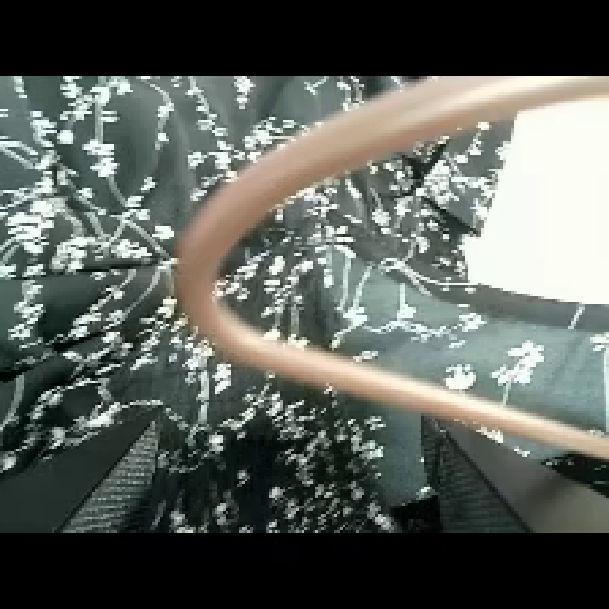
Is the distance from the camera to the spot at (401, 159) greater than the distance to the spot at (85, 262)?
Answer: yes
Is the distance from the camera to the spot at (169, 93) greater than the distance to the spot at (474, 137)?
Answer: no
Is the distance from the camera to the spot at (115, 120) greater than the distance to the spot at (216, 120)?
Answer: no
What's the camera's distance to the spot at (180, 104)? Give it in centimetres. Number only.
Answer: 29.6
